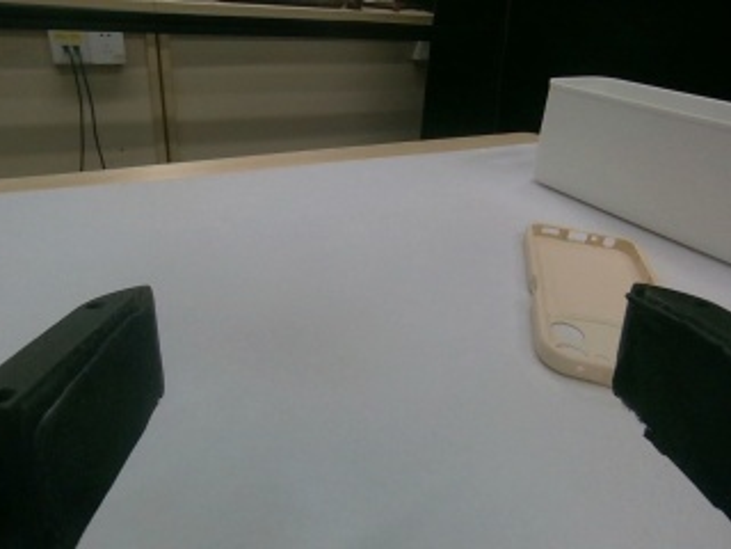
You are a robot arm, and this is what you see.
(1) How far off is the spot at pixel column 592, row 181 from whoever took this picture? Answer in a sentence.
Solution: In camera coordinates, the spot at pixel column 592, row 181 has a depth of 442 mm.
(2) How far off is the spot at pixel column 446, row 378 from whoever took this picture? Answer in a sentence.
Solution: In camera coordinates, the spot at pixel column 446, row 378 has a depth of 240 mm.
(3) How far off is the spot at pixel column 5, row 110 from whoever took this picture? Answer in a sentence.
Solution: In camera coordinates, the spot at pixel column 5, row 110 has a depth of 1166 mm.
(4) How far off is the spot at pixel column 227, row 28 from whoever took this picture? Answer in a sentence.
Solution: In camera coordinates, the spot at pixel column 227, row 28 has a depth of 1067 mm.
